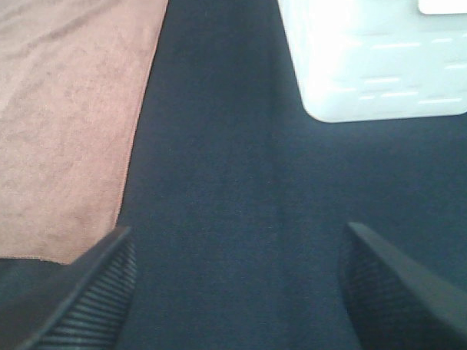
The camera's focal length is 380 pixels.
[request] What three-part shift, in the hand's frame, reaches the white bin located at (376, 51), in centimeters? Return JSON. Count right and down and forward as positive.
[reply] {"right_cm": 14.0, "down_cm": -3.1, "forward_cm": 27.2}
